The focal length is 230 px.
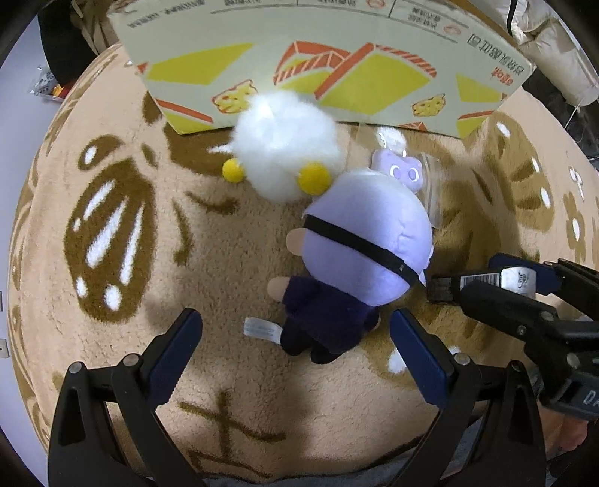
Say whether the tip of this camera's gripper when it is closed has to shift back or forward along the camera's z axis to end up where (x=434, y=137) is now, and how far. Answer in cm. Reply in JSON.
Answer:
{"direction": "forward", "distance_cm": 2.3}

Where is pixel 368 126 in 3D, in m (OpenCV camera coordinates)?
(0.054, -0.088, 0.150)

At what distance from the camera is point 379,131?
0.150 meters

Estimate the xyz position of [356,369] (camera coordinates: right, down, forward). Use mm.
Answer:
(38, 79, 128)

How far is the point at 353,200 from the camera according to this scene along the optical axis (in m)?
0.096

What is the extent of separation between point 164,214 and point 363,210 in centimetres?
12.3

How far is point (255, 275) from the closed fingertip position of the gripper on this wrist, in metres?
0.029

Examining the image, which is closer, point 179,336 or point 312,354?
point 179,336

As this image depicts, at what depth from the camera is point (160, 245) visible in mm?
133

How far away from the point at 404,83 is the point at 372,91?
22mm

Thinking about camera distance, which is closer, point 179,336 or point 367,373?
point 179,336

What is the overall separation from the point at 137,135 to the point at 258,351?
0.186 meters

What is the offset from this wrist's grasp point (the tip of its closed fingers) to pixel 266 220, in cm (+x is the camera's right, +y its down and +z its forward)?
(-1.8, -4.9, 0.7)

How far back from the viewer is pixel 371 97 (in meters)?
0.117

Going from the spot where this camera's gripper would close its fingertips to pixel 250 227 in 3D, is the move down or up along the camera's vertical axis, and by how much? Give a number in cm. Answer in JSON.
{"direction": "up", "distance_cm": 4.5}

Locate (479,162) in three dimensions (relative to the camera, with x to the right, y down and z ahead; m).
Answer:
(0.168, -0.075, 0.152)

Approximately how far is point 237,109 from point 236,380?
167 millimetres

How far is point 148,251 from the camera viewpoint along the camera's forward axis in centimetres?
13.2

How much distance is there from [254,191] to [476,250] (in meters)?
0.171

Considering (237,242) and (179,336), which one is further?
(237,242)

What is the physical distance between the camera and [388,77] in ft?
0.323

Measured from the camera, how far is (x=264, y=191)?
0.118 meters

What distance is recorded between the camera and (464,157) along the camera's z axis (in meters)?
0.152

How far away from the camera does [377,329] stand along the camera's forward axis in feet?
0.435

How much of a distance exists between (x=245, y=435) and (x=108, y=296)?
0.139m
